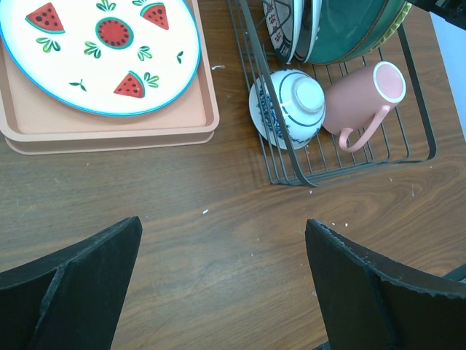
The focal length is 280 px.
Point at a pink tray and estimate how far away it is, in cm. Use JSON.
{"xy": [38, 125], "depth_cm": 29.1}
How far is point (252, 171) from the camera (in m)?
0.406
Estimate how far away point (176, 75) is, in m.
0.350
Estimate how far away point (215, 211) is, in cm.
37.5
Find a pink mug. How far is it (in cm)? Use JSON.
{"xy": [361, 98], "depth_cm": 36.6}
